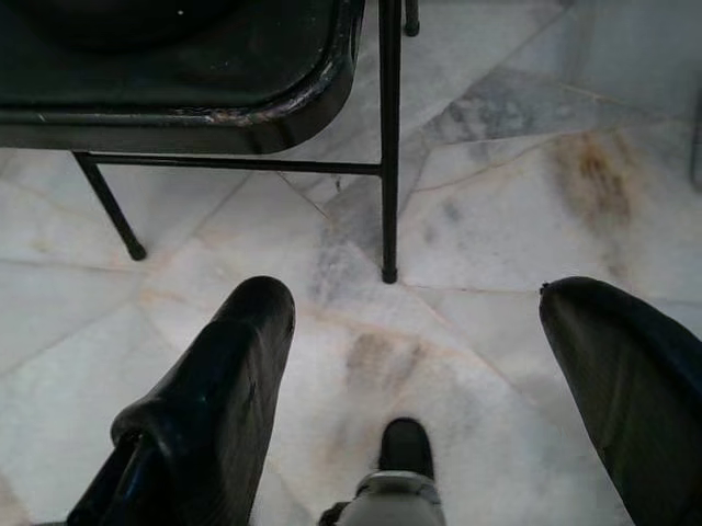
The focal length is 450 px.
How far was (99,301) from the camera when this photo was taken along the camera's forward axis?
73.3cm

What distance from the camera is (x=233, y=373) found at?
66 millimetres

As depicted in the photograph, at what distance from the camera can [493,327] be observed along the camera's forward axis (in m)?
0.642

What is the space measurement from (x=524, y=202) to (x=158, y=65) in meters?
0.557

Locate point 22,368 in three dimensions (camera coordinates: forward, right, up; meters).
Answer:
(0.725, -0.541, -0.182)

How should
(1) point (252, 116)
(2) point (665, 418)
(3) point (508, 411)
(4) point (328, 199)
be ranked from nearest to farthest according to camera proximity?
(2) point (665, 418) < (1) point (252, 116) < (3) point (508, 411) < (4) point (328, 199)

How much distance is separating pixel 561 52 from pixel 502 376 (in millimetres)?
551

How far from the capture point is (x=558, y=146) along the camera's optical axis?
0.701 meters

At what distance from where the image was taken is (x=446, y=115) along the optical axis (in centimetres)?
73.6

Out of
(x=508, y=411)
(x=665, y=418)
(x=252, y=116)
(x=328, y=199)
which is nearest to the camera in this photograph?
(x=665, y=418)

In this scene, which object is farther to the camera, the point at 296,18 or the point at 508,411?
the point at 508,411

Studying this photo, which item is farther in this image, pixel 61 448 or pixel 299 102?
pixel 61 448

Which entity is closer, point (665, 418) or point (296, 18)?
point (665, 418)

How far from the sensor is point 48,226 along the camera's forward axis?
31.20 inches

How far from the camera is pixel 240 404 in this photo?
0.221 feet

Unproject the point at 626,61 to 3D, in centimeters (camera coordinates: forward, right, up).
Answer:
(73.7, 45.7, 32.7)

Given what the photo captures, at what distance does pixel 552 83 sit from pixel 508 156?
0.154m

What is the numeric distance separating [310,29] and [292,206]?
447 mm

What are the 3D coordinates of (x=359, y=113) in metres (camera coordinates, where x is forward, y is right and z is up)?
(0.748, 0.012, 0.243)

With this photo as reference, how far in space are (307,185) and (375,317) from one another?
243 millimetres

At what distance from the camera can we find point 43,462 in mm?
679

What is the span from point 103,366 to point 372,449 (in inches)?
17.41

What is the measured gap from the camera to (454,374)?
24.86 inches
